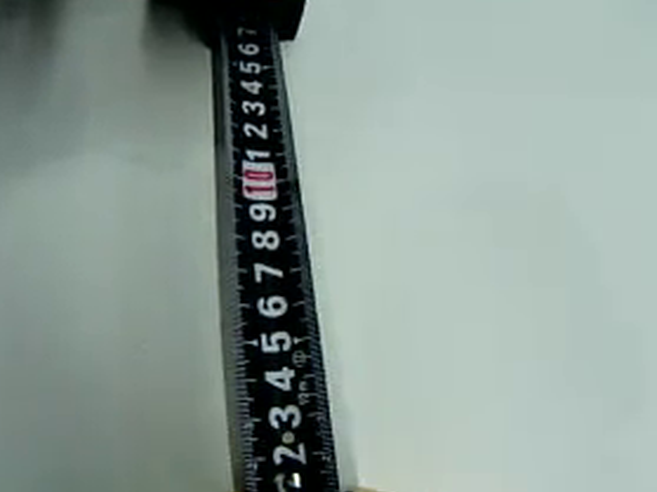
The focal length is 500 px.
The point at (394,344) to the blade at (264,274), how far?
=> 43mm
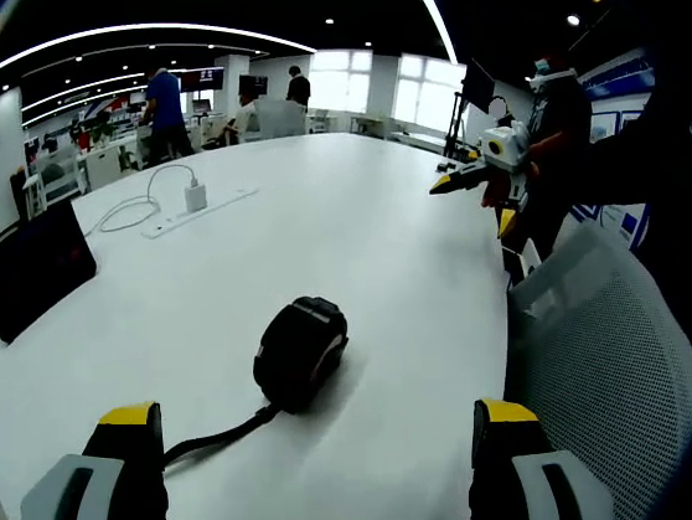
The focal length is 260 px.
The tape measure at (301,351) to the point at (427,62), how far?
=> 5835mm
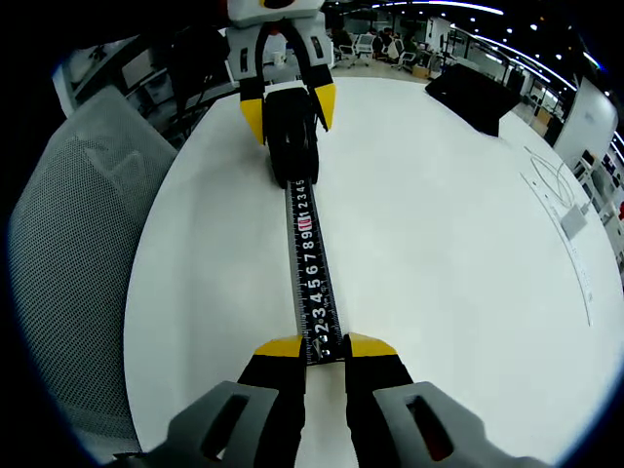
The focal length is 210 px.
The blade at (309,244) to the point at (209,351), how far?
=> 113mm
